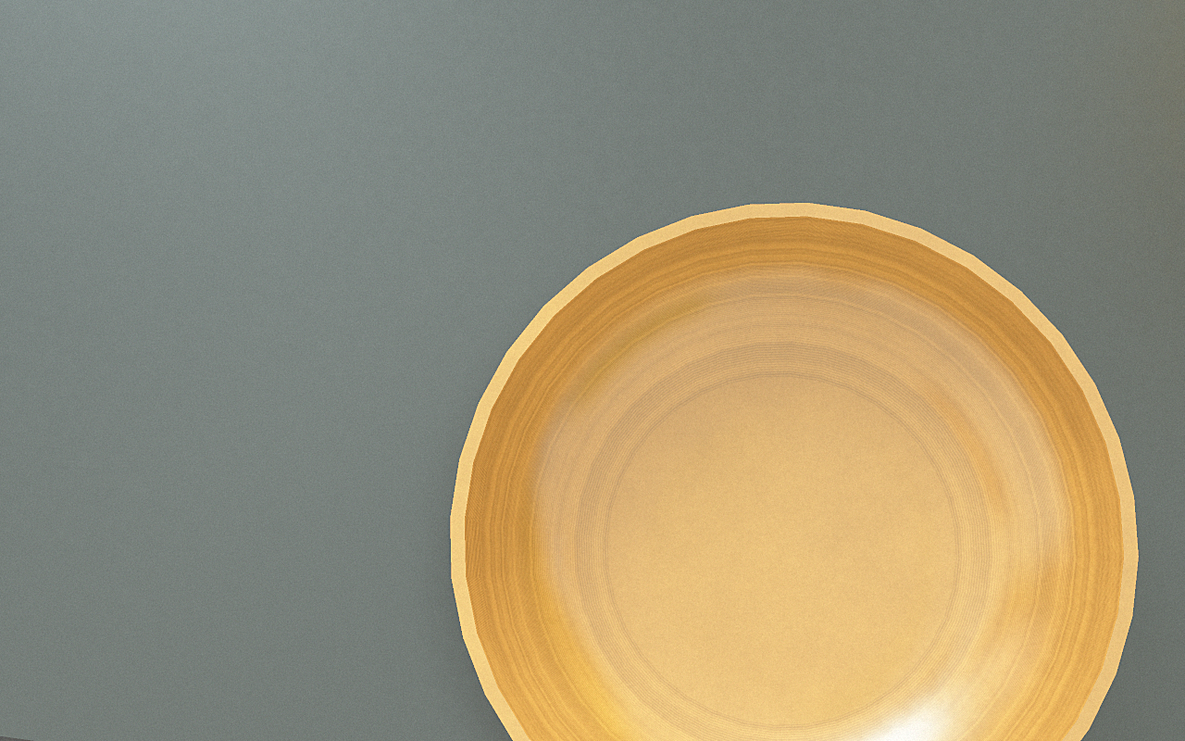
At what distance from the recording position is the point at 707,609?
46.1cm

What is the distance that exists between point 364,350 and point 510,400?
0.047 meters

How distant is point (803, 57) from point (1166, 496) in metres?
0.130

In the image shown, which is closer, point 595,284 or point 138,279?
point 595,284

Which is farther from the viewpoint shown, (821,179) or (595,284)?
(821,179)

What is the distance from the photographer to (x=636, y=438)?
466mm

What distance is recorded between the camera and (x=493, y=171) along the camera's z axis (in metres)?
0.481

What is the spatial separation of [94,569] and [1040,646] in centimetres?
20.9

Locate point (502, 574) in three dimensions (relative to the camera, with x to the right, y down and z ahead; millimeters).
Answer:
(-19, 44, 446)

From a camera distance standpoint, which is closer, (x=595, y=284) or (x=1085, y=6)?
(x=595, y=284)

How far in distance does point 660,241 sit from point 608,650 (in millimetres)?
90

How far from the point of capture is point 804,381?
18.46 inches

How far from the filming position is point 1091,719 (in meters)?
0.428

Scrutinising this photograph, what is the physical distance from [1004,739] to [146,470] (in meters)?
0.198

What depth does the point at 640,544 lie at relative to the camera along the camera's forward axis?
0.463 meters

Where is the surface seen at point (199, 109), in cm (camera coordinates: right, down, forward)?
(-9.1, -6.1, 48.4)

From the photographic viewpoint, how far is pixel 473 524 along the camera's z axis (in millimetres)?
439

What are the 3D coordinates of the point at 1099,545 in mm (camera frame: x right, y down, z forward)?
(108, 37, 441)

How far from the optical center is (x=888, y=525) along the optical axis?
0.463 m

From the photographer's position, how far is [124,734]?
1.511 feet

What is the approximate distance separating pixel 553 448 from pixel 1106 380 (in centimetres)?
12.7
